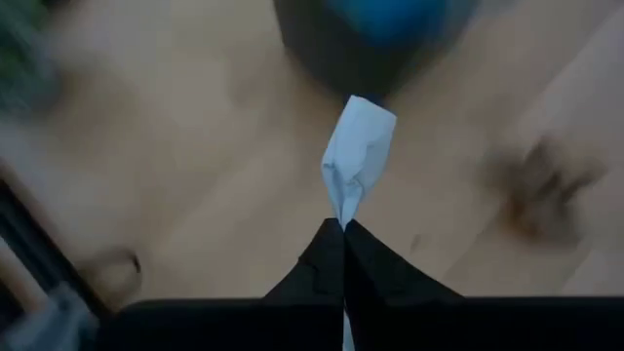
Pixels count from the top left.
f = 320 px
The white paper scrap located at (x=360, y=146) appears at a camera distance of 11.1 cm.
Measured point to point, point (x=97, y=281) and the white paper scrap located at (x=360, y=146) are 30.2 cm apart.
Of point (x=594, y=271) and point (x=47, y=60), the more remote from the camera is point (x=47, y=60).
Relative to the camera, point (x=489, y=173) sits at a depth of 30.5 cm.
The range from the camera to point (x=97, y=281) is 29.0 cm.
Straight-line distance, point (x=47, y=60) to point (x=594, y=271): 58.6 cm.
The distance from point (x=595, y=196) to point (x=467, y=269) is 14.6 cm.
